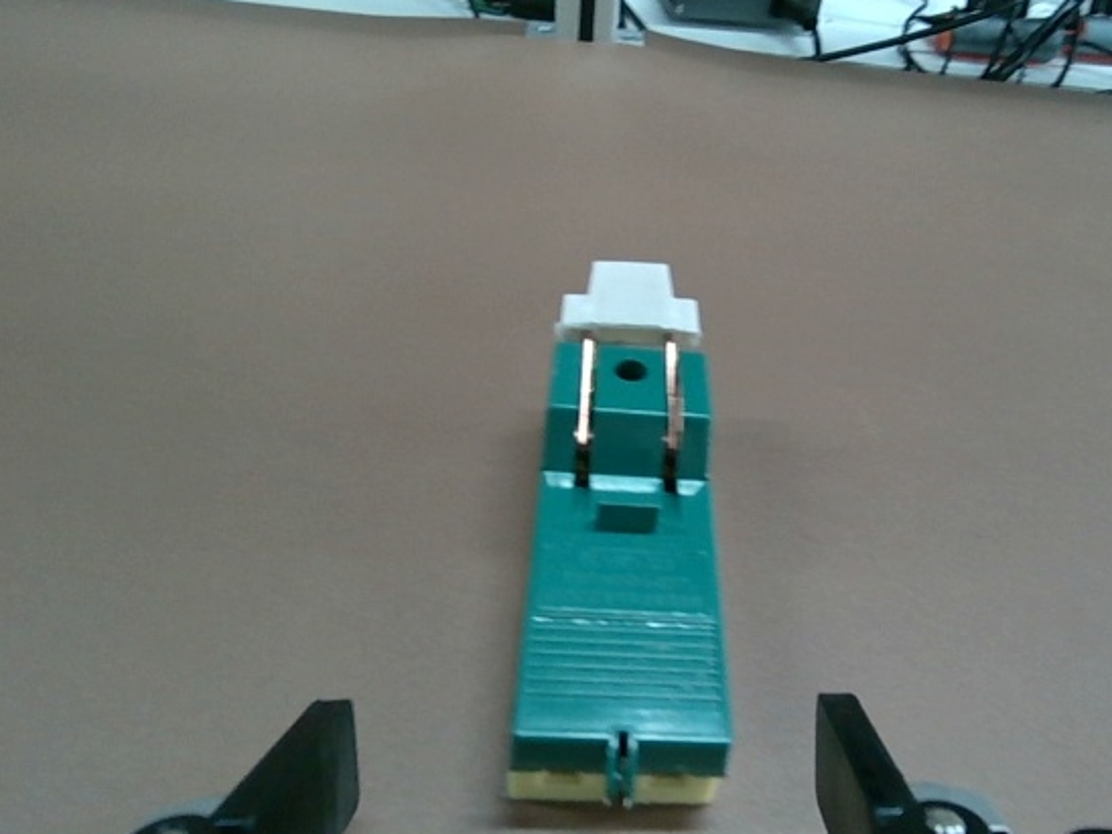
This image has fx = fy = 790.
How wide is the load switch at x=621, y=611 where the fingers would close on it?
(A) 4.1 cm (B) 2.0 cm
(A)

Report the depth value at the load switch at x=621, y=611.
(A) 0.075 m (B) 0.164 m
(B)

